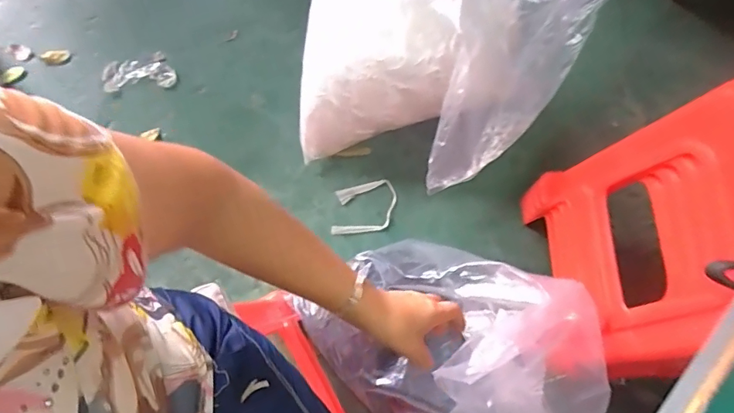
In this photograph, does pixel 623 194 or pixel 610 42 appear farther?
pixel 610 42

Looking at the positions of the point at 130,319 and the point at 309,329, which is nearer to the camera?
the point at 130,319

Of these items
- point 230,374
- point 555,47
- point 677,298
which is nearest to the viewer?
point 230,374

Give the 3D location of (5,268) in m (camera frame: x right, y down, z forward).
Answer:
(-0.126, 0.022, 0.164)

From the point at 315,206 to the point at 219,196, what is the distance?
69.5 cm

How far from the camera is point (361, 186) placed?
1061 mm

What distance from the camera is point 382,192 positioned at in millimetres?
1053

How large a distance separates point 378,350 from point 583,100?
2.756ft

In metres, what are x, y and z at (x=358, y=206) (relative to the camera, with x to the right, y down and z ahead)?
(-0.018, 0.001, 1.047)

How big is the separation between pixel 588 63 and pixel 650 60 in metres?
0.18

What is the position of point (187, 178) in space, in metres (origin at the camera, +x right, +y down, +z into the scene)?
(-0.125, -0.020, 0.326)

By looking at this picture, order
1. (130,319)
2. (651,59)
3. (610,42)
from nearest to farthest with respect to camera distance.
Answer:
(130,319) < (651,59) < (610,42)

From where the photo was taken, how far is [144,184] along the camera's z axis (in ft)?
1.02

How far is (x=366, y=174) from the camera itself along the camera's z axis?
1.06 metres

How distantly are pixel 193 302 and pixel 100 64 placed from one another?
39.25 inches

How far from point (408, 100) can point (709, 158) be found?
53.1 cm

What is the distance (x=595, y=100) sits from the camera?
1.19 meters

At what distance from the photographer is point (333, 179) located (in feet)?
3.48

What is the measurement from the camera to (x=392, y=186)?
1.06 meters

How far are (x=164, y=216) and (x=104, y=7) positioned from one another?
1.06m

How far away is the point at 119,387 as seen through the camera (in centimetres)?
26.2

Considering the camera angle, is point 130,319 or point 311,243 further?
point 311,243

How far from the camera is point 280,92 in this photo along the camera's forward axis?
47.25 inches
